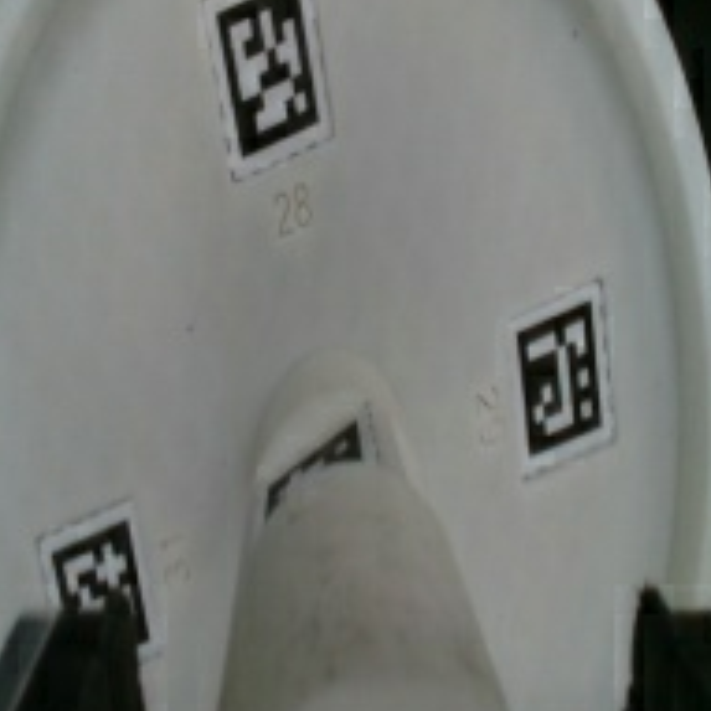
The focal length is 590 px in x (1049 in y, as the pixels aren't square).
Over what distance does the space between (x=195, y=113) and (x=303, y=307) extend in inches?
1.45

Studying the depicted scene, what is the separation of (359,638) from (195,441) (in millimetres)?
95

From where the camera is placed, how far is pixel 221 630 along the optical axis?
15.7 centimetres

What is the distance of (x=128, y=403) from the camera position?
0.147 m

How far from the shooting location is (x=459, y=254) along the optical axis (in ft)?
0.493

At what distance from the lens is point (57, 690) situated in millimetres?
71

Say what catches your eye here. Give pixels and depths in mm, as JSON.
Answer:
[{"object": "round disc", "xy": [154, 266], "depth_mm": 144}, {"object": "thick white leg", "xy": [359, 563], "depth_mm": 76}]

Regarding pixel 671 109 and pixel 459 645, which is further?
pixel 671 109

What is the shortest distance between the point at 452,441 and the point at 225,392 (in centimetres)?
6.0

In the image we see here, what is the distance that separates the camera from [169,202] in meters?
0.143

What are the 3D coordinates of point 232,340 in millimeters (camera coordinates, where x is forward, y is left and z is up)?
(148, 31, 2)

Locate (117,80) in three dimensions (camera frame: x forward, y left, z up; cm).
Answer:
(13.8, 5.6, 3.7)

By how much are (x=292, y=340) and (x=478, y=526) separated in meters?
0.058

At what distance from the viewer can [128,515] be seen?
151 mm

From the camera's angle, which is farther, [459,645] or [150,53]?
[150,53]

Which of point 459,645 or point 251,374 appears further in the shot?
point 251,374

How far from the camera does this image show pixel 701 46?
153 mm

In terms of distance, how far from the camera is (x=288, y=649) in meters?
0.066
